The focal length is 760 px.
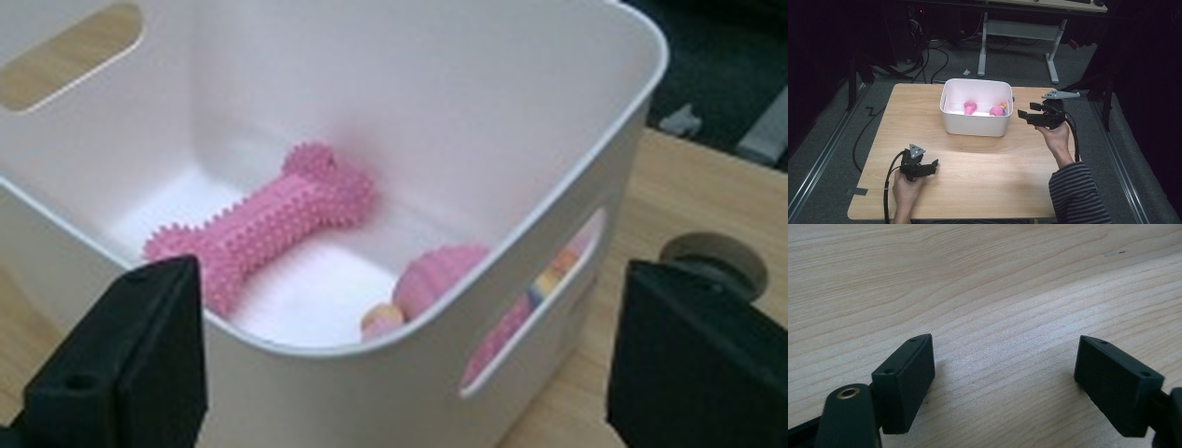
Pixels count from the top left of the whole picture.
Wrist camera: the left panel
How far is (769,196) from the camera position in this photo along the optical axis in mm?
411

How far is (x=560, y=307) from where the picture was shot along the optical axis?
0.27m

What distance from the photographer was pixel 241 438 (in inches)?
9.25

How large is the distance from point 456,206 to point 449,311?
196 millimetres

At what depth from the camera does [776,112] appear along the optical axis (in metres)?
1.42

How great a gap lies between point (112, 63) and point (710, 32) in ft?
5.17

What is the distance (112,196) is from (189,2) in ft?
0.36

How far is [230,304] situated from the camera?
36.1 cm

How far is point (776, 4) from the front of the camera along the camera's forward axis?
68.78 inches

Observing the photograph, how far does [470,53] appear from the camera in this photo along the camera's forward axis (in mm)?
321

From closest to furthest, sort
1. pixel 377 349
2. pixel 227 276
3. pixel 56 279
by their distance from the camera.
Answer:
1. pixel 377 349
2. pixel 56 279
3. pixel 227 276

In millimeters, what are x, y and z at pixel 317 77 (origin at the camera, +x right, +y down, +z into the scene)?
(-39, -73, 388)

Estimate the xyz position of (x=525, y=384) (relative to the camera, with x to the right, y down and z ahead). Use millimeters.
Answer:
(49, 60, 281)

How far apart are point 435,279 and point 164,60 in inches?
7.56

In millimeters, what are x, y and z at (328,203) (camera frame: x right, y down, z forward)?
(-34, -10, 387)

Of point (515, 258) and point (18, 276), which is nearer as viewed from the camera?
point (515, 258)

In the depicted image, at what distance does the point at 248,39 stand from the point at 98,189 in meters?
0.11

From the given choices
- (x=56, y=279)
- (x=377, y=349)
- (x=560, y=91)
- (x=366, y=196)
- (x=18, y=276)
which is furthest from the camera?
(x=366, y=196)

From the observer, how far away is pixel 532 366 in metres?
0.28

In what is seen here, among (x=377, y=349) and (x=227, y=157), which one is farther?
(x=227, y=157)

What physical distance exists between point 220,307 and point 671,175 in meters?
0.25

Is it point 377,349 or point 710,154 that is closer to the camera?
point 377,349

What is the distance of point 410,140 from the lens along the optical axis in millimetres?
371
